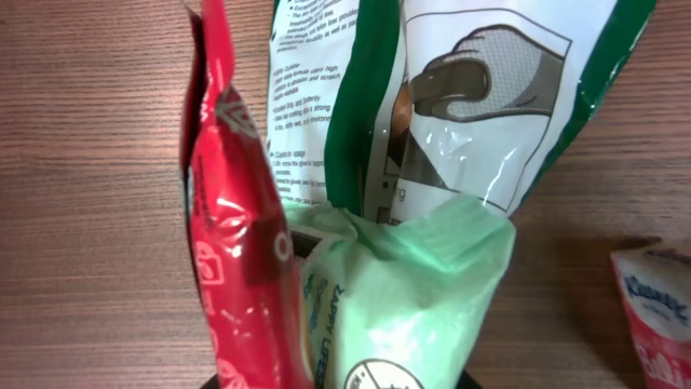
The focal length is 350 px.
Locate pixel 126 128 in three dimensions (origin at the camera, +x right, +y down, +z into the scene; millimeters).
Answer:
(-108, -33, 171)

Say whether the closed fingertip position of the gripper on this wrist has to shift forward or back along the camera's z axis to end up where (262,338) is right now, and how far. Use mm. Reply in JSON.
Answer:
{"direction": "back", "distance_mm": 41}

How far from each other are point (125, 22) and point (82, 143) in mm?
63

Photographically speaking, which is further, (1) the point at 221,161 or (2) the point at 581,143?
(2) the point at 581,143

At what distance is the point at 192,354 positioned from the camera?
0.568ft

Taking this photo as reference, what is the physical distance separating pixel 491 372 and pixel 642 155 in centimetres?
11.4

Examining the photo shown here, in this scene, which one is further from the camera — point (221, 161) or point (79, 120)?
point (79, 120)

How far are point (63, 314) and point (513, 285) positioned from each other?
0.22 meters

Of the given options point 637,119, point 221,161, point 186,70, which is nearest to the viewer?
point 221,161

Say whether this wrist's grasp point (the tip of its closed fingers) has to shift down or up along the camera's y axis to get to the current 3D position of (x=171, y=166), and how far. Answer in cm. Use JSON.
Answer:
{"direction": "up", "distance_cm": 4.7}

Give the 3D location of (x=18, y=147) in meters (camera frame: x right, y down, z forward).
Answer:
(-0.168, -0.024, 0.178)

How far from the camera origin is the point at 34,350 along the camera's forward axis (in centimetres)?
18.3

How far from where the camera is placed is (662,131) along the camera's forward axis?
14.4 centimetres

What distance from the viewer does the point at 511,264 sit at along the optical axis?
0.503 feet

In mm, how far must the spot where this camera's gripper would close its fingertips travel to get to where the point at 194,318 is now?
110

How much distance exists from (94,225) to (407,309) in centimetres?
17.8

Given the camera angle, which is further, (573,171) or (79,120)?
(79,120)

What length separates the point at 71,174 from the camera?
175mm

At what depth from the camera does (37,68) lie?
17.4 centimetres

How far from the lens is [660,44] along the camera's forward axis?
0.14 meters

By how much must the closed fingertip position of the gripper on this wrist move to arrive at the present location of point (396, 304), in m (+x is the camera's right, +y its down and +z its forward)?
(0.010, -0.014, -0.031)

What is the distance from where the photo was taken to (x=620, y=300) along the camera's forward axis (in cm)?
14.9

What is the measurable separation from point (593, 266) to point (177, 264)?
0.19 m

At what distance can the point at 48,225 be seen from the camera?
178 millimetres

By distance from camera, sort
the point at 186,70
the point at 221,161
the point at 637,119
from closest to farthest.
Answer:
1. the point at 221,161
2. the point at 637,119
3. the point at 186,70

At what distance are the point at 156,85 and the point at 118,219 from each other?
69 millimetres

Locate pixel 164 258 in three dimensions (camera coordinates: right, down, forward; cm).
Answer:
(-9.0, 3.1, 17.2)
